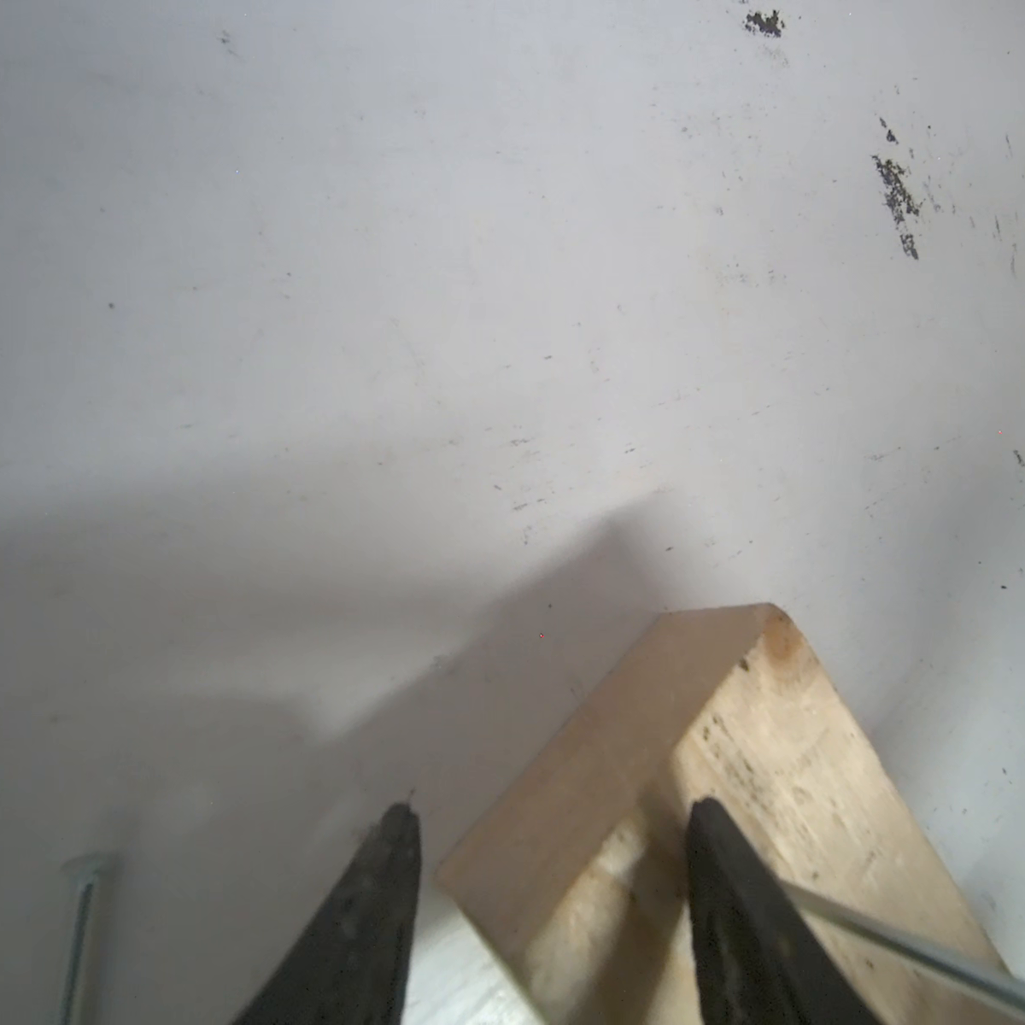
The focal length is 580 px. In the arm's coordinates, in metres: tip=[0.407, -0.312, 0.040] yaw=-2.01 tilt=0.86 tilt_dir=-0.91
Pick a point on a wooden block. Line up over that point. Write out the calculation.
Wooden block: pixel (718, 713)
Going straight down, the gripper lands at: (544, 824)
Offset right in the picture ~ 0.031 m
Offset up in the picture ~ 0.017 m
Picture right, in the arm's axes = (cos(yaw), sin(yaw)) = (cos(-2.01), sin(-2.01)) = (-0.425, -0.905)
Picture up, in the arm's axes = (-sin(yaw), cos(yaw)) = (0.905, -0.425)
Move = offset right * picture right + offset up * picture up = 0.031 * (-0.425, -0.905) + 0.017 * (0.905, -0.425) = (0.002, -0.035) m
New position = tip + move = (0.407, -0.312) + (0.002, -0.035) = (0.409, -0.347) m
Distance to move = sqrt(0.002**2 + (-0.035)**2) = 0.035 m
Lined up before the move (within 0.02 m)? 0.035 >= 0.02, so no
